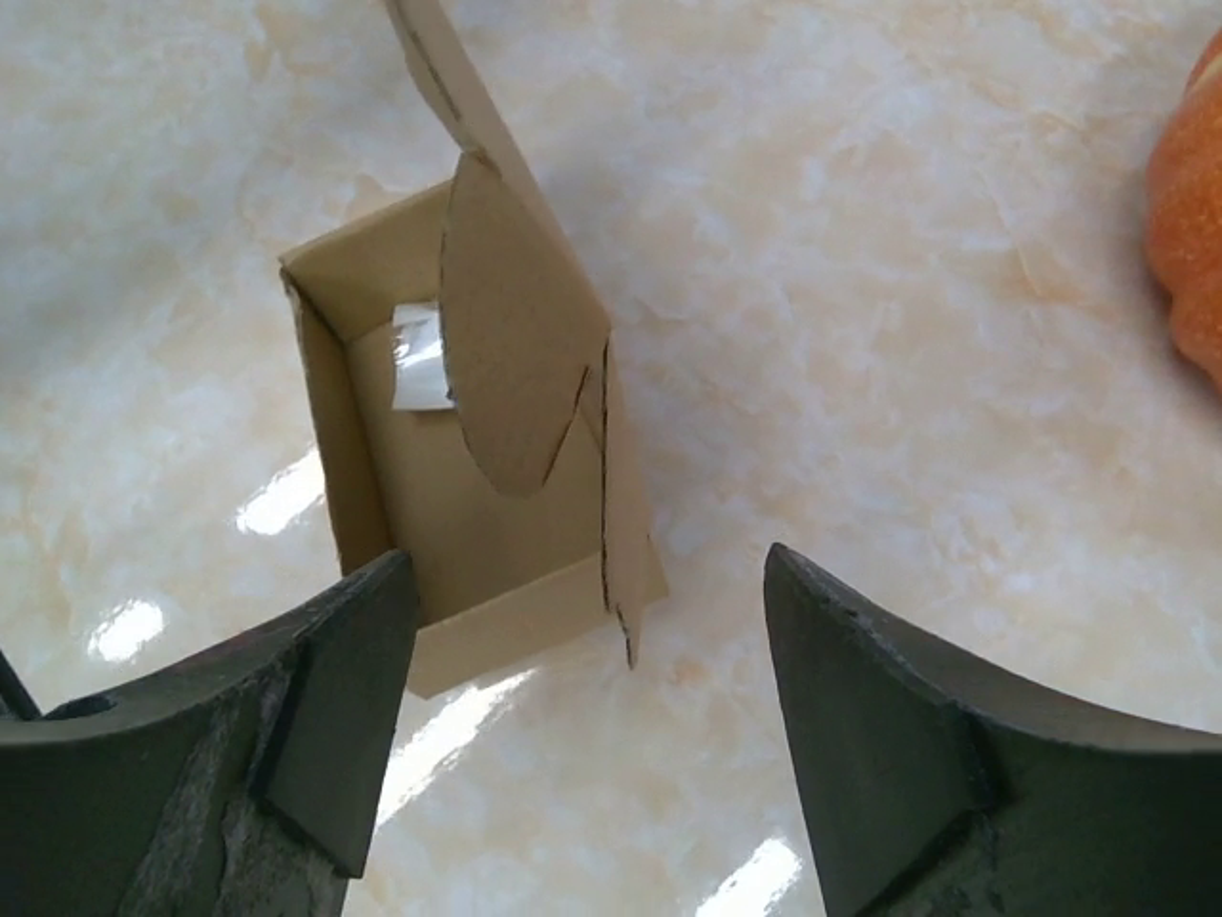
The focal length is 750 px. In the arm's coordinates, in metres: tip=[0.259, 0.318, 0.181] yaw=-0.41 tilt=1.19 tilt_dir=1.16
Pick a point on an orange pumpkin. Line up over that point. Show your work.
Orange pumpkin: at (1186, 161)
Going straight down, the gripper lands at: (594, 639)
Offset right in the picture: about 0.228 m
Offset up in the picture: about 0.174 m
Picture right, in the arm's axes = (cos(yaw), sin(yaw)) = (cos(-0.41), sin(-0.41)) = (0.917, -0.399)
Picture up, in the arm's axes = (-sin(yaw), cos(yaw)) = (0.399, 0.917)
Move = offset right * picture right + offset up * picture up = 0.228 * (0.917, -0.399) + 0.174 * (0.399, 0.917) = (0.279, 0.069) m
Goal = tip + move = (0.259, 0.318) + (0.279, 0.069) = (0.538, 0.387) m
Distance to move = sqrt(0.279^2 + 0.069^2) = 0.287 m
Already lined up (within 0.02 m)? 0.287 >= 0.02, so no
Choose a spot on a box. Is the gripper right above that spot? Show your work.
Box: at (537, 415)
Going straight down, the gripper lands at: (594, 639)
Offset right in the picture: about -0.010 m
Offset up in the picture: about 0.022 m
Picture right, in the arm's axes = (cos(yaw), sin(yaw)) = (cos(-0.41), sin(-0.41)) = (0.917, -0.399)
Picture up, in the arm's axes = (-sin(yaw), cos(yaw)) = (0.399, 0.917)
Move = offset right * picture right + offset up * picture up = -0.010 * (0.917, -0.399) + 0.022 * (0.399, 0.917) = (0.000, 0.024) m
Goal = tip + move = (0.259, 0.318) + (0.000, 0.024) = (0.259, 0.342) m
Distance to move = sqrt(0.000^2 + 0.024^2) = 0.024 m
Lined up (within 0.02 m)? 0.024 >= 0.02, so no
